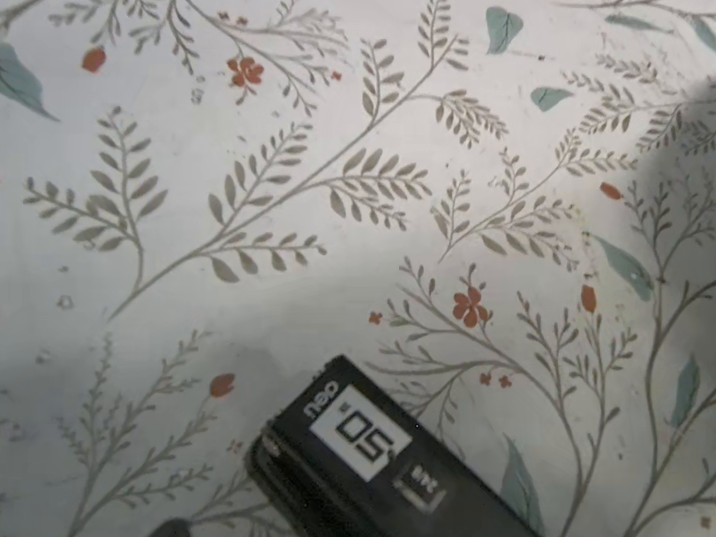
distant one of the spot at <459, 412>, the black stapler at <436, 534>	spot at <459, 412>
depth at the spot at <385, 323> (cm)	19.4
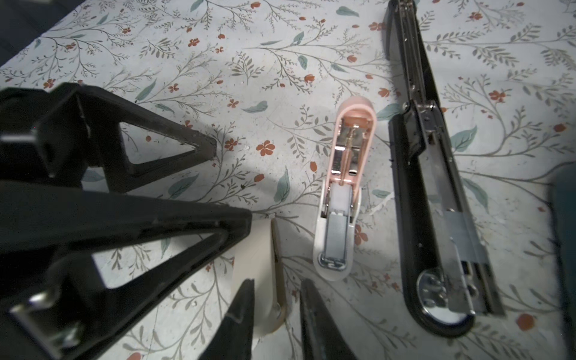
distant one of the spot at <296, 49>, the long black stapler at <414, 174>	spot at <296, 49>
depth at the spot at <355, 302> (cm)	13.5
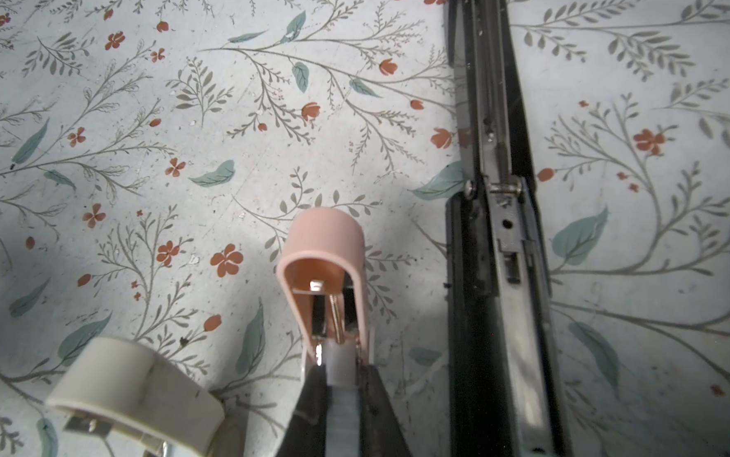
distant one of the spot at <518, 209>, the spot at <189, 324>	spot at <189, 324>
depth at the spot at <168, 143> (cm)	16.5
